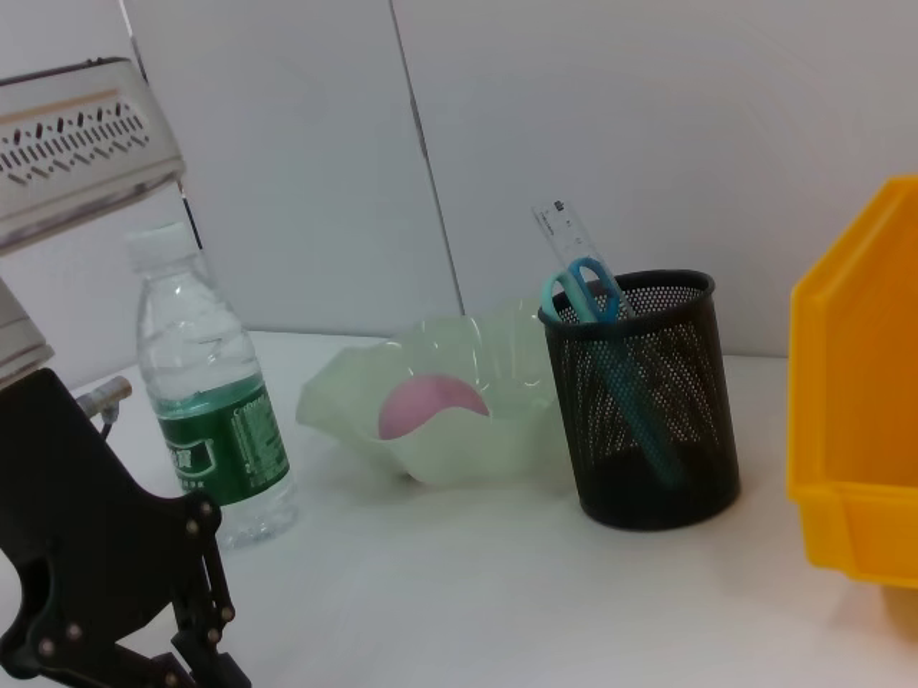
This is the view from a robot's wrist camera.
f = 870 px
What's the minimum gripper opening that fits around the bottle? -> Around 59 mm across.
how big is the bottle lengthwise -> It's 177 mm long.
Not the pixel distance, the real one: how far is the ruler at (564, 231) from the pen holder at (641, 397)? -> ~101 mm
